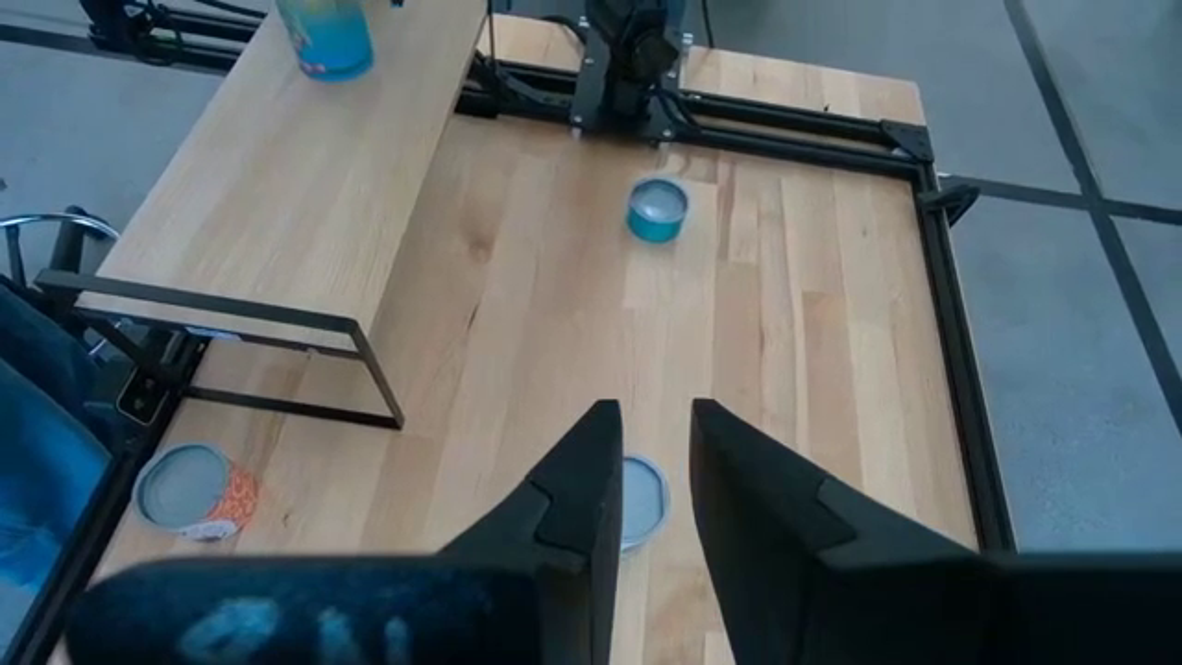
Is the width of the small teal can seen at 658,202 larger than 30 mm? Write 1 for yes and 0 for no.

1

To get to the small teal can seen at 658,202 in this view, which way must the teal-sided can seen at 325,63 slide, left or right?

right

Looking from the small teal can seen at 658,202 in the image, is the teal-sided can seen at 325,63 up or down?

up

